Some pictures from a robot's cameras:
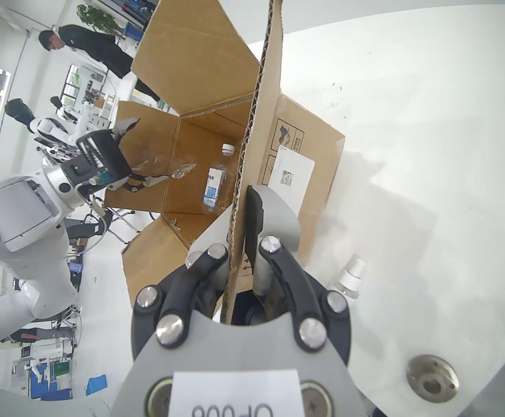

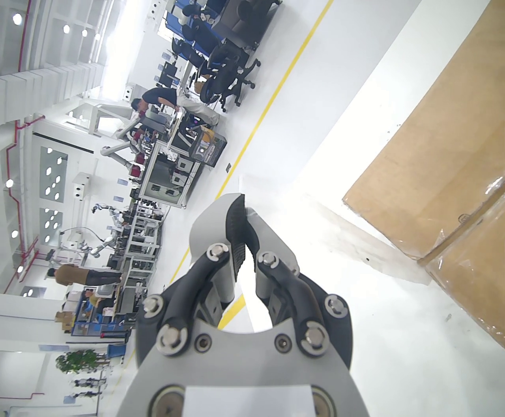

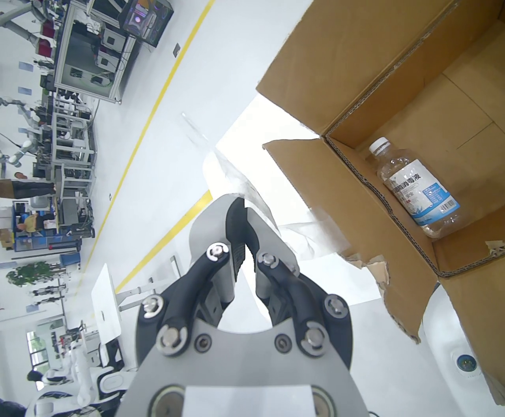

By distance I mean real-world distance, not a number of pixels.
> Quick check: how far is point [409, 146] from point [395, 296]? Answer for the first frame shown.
About 21.5 centimeters apart.
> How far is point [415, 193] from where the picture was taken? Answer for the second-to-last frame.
It's about 18.5 centimeters away.
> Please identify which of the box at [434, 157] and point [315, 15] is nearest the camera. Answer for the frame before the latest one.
The nearer one is the box at [434, 157].
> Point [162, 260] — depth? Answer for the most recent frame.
I'd estimate 211.2 centimeters.
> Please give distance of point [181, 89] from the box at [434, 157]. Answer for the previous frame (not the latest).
They're about 360.7 centimeters apart.
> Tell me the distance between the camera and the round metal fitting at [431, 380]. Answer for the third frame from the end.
I'd estimate 18.7 centimeters.
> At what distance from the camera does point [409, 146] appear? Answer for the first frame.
The camera is 26.0 centimeters from point [409, 146].
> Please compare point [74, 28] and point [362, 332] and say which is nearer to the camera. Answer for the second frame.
Point [362, 332], it seems.
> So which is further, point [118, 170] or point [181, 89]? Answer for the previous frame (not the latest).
Point [118, 170] sits farther back.
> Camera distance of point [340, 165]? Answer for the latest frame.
Roughly 26.1 centimeters.
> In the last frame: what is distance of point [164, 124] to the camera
I'd estimate 202.1 centimeters.
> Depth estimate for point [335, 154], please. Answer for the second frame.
I'd estimate 48.2 centimeters.
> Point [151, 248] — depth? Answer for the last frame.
The camera is 226.0 centimeters from point [151, 248].
